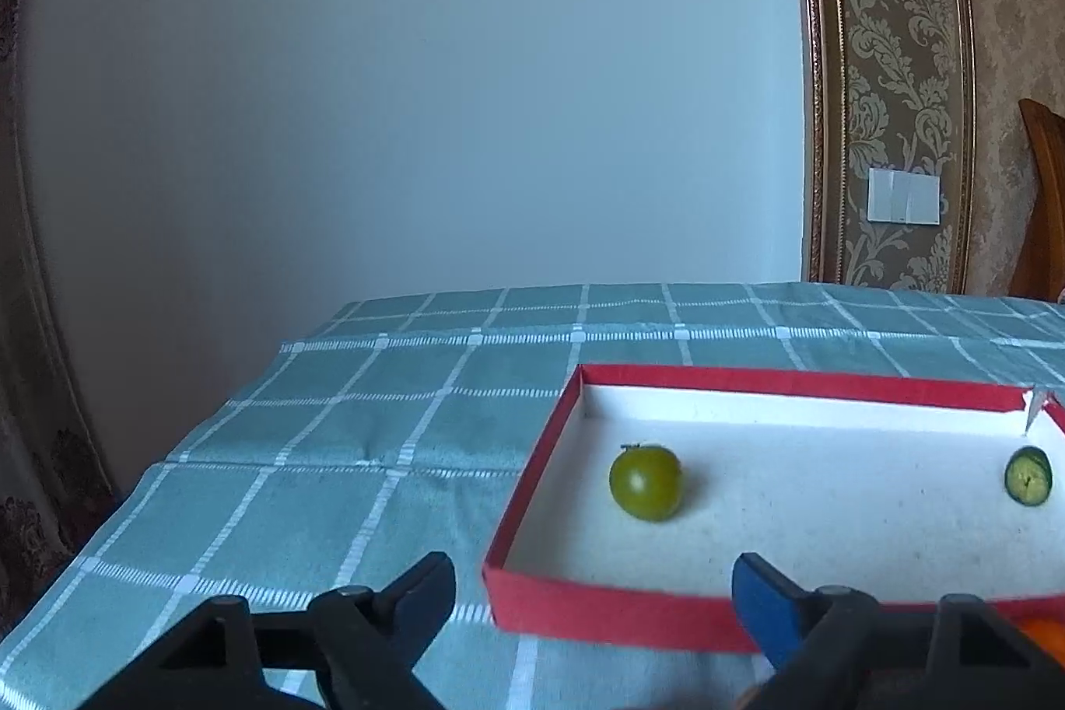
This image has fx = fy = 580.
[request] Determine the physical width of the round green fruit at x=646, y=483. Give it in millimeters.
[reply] It measures about 34 mm.
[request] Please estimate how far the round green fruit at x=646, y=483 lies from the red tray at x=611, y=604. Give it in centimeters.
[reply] Roughly 7.7 cm in a straight line.
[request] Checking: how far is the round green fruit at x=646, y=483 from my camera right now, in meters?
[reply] About 0.257 m.
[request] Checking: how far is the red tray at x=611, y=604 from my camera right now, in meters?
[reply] Somewhere near 0.191 m.
